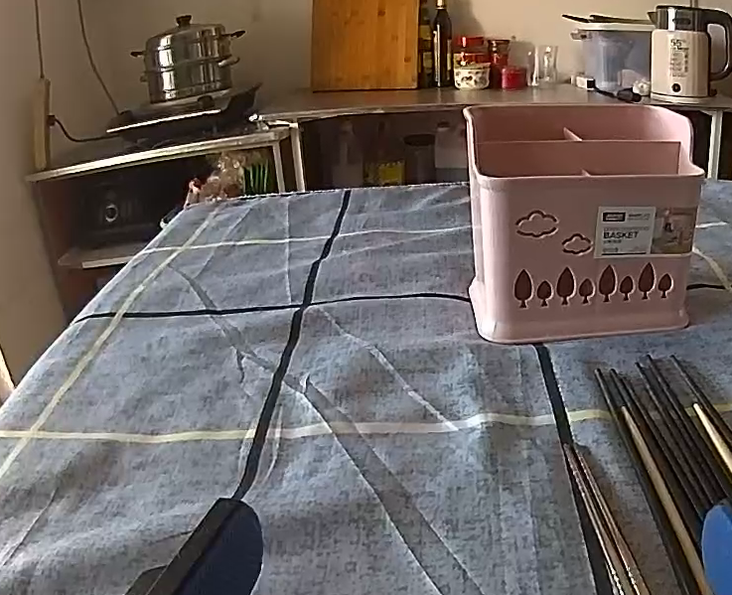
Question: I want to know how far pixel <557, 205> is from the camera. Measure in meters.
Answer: 0.353 m

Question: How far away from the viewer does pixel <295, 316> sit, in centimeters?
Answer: 44.5 cm

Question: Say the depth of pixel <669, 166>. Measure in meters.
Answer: 0.378 m

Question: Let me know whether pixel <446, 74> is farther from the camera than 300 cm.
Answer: no

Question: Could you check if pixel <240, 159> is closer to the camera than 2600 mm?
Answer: yes

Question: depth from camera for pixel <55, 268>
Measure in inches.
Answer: 61.8 in

